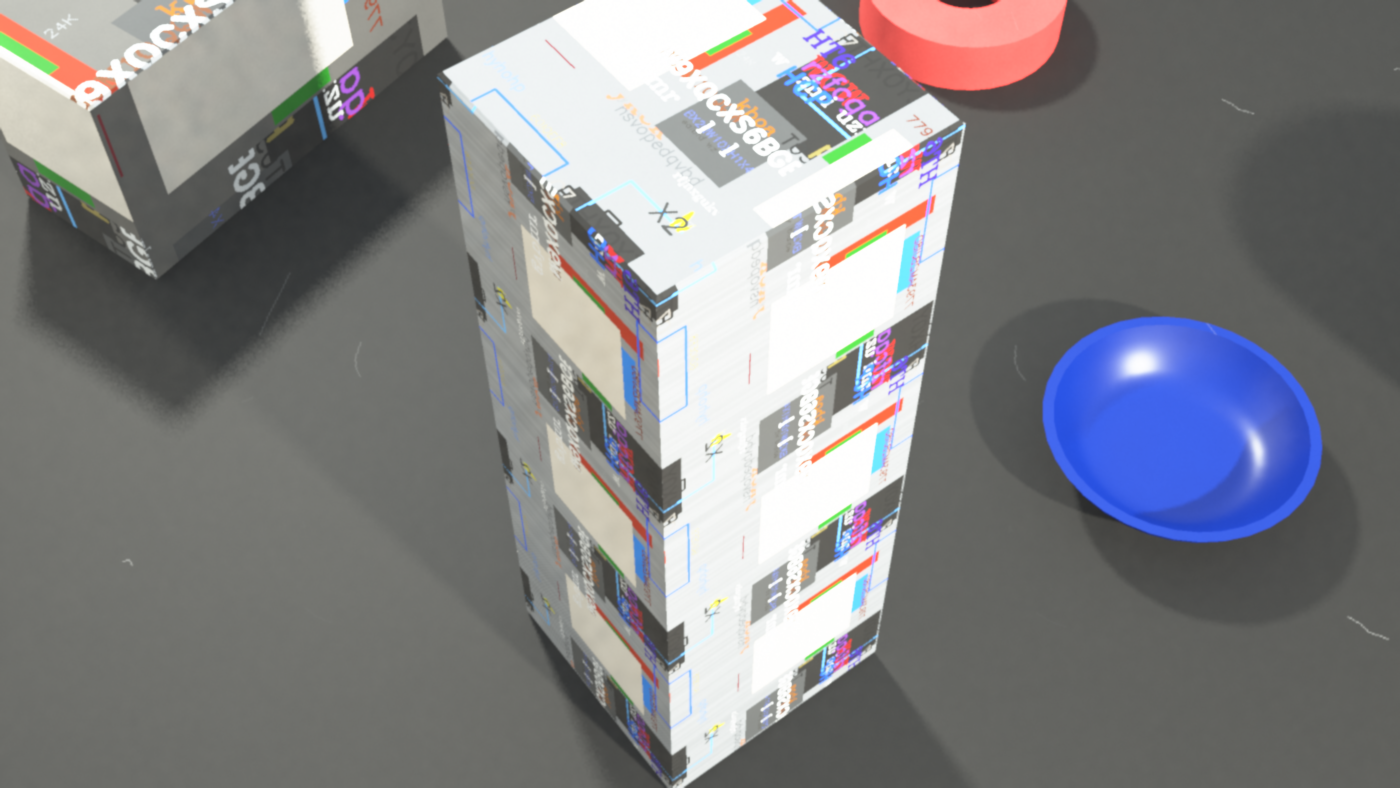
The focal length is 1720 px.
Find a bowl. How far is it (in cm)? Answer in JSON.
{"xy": [1182, 429], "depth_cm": 49.4}
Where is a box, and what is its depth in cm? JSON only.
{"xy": [702, 342], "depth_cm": 29.2}
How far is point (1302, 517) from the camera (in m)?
0.481
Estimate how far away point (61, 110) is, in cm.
48.6
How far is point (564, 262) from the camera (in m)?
0.301
